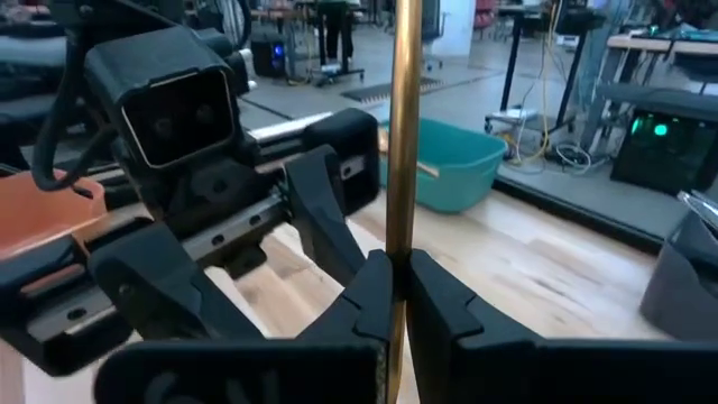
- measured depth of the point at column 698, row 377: 35 mm
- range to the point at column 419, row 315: 80 mm
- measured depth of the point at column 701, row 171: 2166 mm
